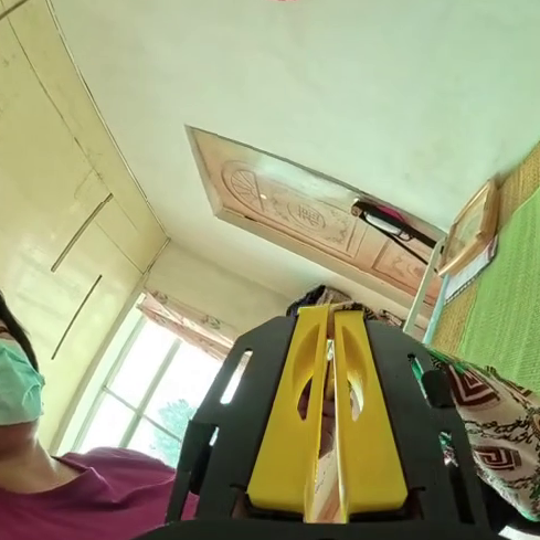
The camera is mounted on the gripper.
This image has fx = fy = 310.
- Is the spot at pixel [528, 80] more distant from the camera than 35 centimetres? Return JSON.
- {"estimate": true}
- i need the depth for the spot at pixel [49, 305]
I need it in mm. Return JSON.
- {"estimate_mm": 2814}
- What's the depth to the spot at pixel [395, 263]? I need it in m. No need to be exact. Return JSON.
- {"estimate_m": 2.27}
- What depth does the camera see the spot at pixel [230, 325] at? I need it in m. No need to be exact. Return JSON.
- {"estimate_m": 3.77}
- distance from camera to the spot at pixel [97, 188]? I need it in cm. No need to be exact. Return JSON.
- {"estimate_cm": 286}
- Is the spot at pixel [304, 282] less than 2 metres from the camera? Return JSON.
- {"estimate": false}
